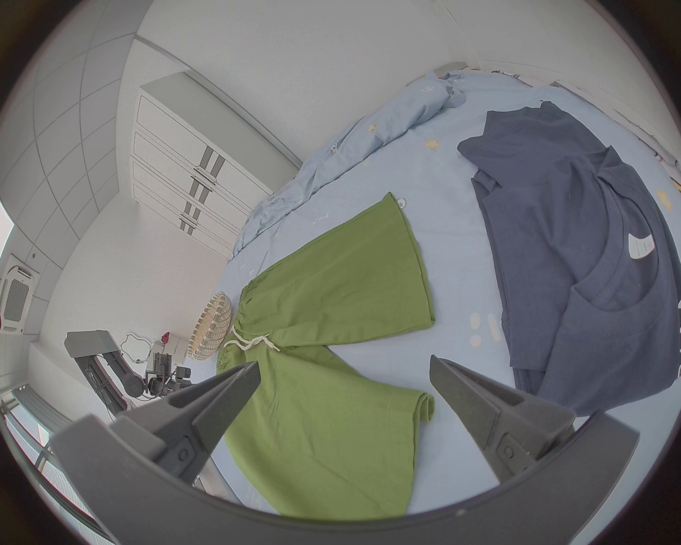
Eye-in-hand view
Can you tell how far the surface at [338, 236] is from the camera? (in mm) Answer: 379
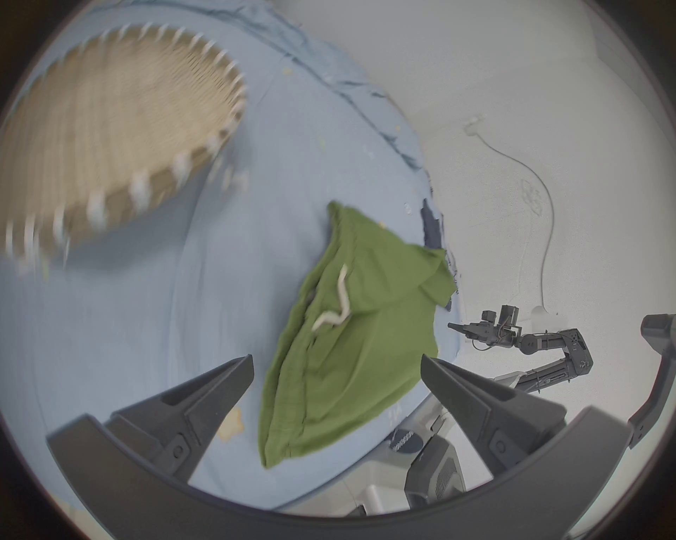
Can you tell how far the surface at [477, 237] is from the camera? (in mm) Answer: 838
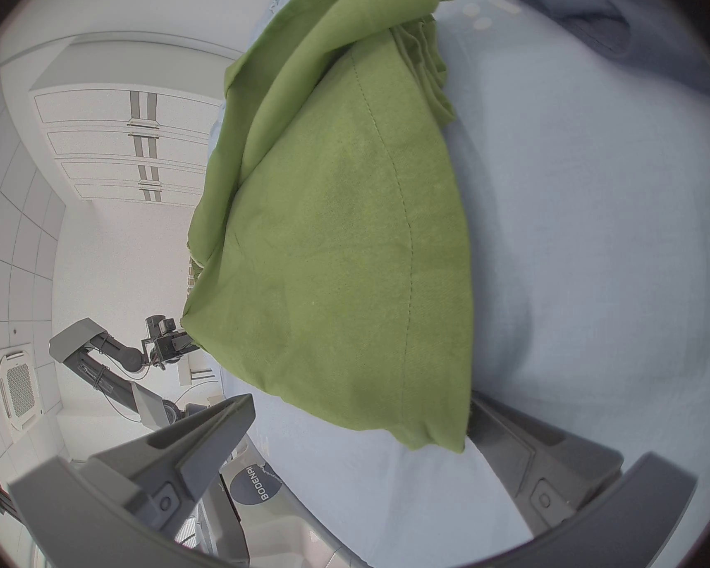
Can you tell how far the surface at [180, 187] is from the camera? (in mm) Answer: 1599
